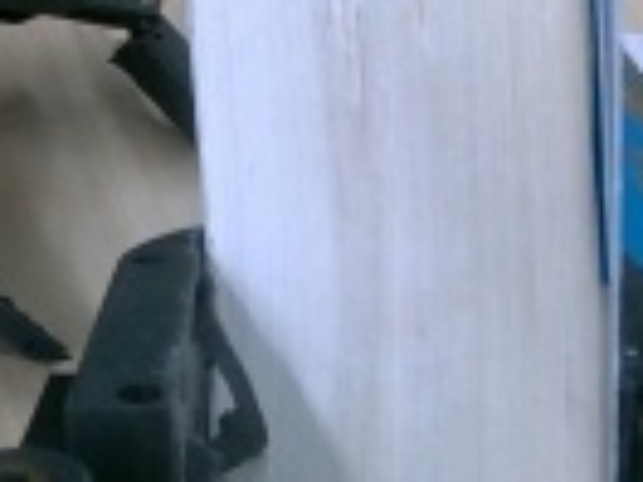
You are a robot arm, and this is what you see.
Where in the image can you see the white page block?
[387, 279]
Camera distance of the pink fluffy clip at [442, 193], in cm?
No pink fluffy clip in view, so I can't say.
what is distance of the spot at [328, 387] to the camera
Measure in cm.
9.1 centimetres, roughly.
